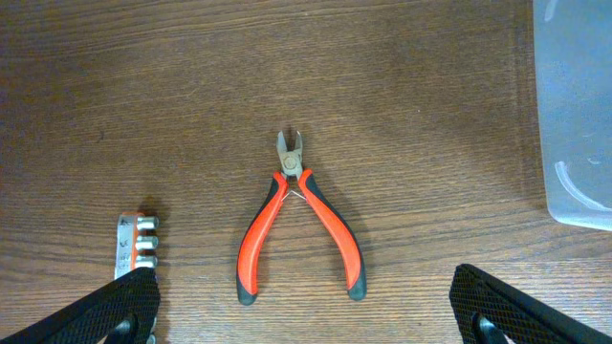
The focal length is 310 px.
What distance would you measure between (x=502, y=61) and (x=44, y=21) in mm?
342

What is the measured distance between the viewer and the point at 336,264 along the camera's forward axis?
0.624ft

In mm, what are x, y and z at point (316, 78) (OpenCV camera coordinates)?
(7, -63, 209)

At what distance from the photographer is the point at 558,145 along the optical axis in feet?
0.60

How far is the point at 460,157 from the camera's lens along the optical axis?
0.621ft

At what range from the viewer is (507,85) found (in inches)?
7.53

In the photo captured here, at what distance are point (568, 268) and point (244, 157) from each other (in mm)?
203

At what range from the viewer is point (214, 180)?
0.21 m

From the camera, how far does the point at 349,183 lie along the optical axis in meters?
0.20

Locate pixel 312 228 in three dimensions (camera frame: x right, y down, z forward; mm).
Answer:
(3, 35, 195)

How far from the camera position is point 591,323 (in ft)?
0.55

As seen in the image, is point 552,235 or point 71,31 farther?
point 71,31

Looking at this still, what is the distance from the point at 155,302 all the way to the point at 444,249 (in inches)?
6.13

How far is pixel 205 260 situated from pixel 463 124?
185mm

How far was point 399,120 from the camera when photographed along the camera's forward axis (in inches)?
7.77

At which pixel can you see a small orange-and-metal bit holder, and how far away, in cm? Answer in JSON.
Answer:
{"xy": [137, 243], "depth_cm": 19.5}

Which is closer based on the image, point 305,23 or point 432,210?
point 432,210

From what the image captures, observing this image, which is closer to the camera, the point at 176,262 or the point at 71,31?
the point at 176,262
